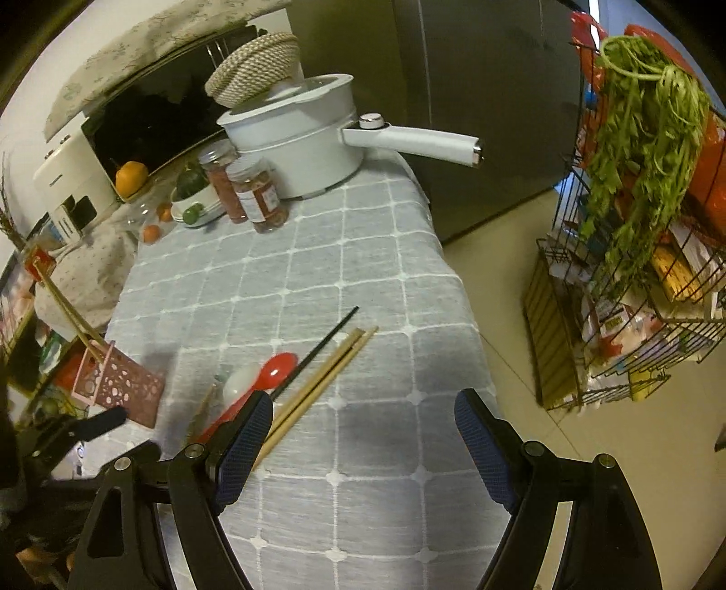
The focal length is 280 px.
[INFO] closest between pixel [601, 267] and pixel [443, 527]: Pixel [443, 527].
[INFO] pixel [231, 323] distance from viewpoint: 31.9cm.
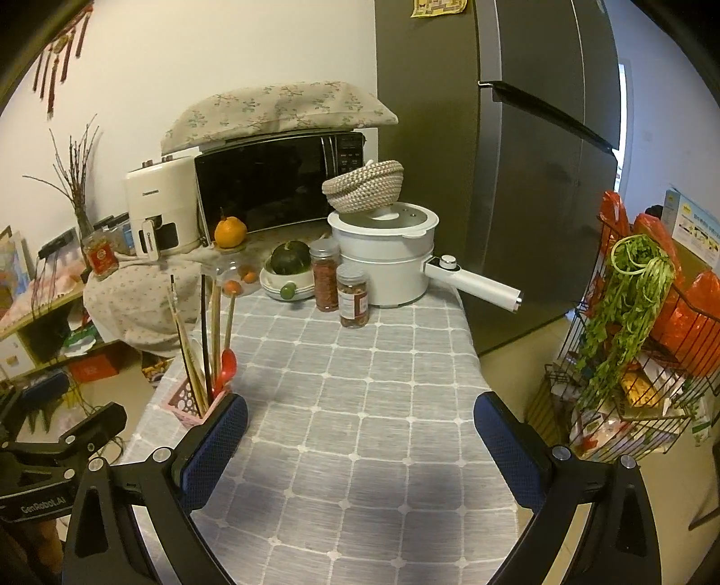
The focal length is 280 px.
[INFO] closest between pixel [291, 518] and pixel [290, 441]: Pixel [291, 518].
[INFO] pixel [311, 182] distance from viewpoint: 65.6cm.
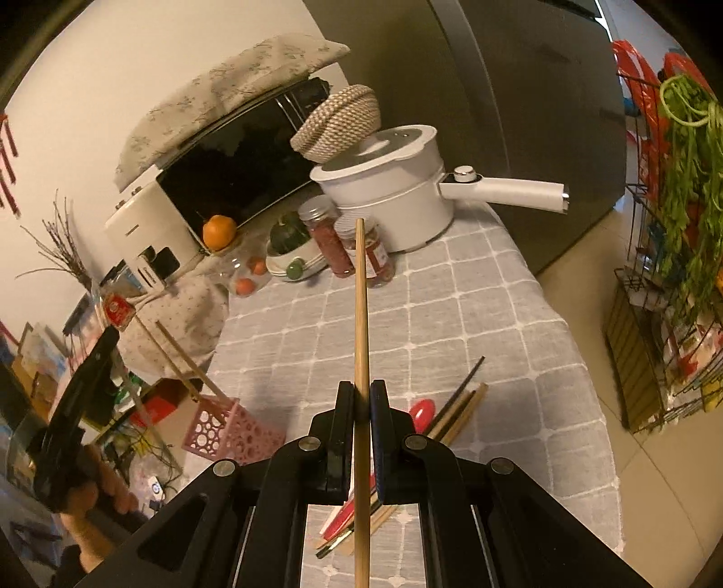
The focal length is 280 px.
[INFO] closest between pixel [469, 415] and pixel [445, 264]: Pixel [469, 415].
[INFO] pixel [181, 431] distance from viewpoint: 84.4cm.
